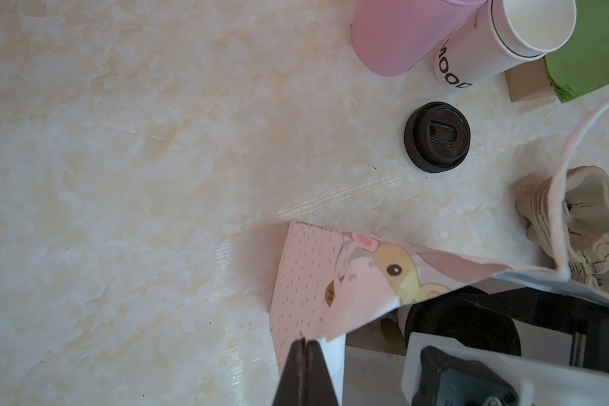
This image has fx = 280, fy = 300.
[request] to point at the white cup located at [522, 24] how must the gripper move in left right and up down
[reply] Right: 8.7 inches / up: 4.2 inches
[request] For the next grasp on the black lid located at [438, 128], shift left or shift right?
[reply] Right
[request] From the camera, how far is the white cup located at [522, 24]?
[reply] 10.8 inches
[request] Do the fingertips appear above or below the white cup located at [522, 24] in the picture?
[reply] Below
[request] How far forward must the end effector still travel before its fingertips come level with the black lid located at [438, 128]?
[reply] 11.8 inches
